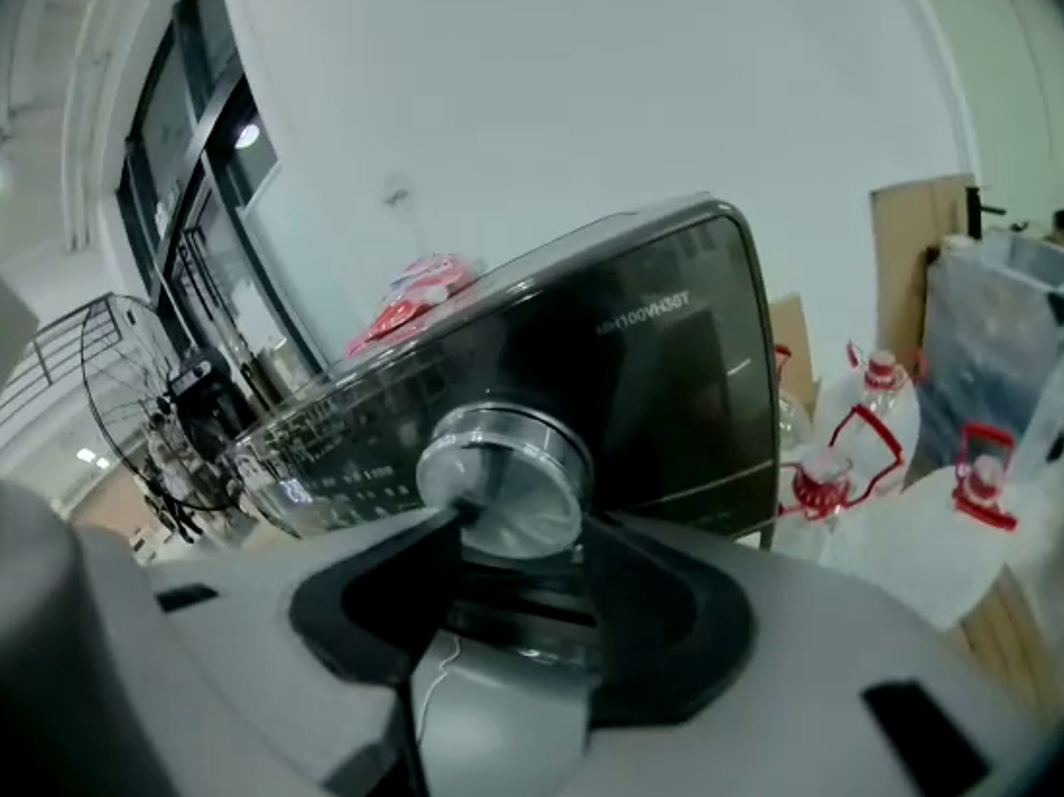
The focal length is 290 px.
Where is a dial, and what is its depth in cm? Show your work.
Location: (503, 476)
Edges: (420, 459), (585, 502)
Size in the image = sqrt((585 - 420)**2 + (502 - 459)**2) = 171 px
True size ~ 5.6 cm
Depth = focal length * true size / size in the image = 290 * 5.6 / 171 = 9.5 cm
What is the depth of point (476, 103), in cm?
62.0
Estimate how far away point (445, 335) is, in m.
0.094
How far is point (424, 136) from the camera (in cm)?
68.6
